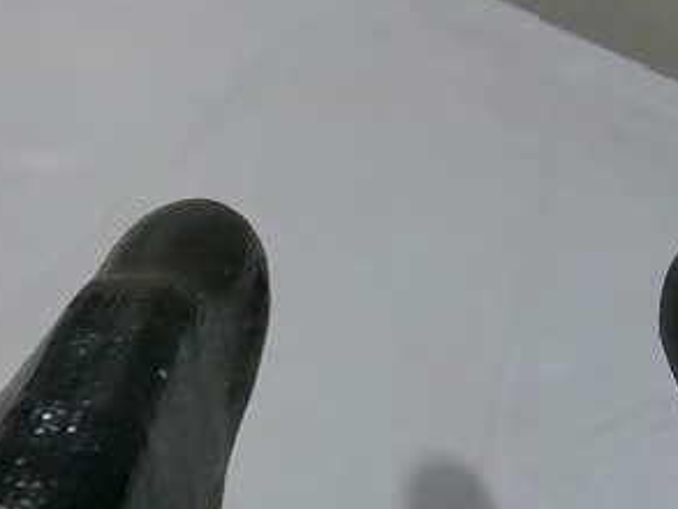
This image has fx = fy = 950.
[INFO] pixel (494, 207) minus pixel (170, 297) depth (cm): 21.2
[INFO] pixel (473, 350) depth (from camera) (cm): 22.8
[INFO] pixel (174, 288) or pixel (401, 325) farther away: pixel (401, 325)
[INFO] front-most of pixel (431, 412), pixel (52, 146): pixel (431, 412)
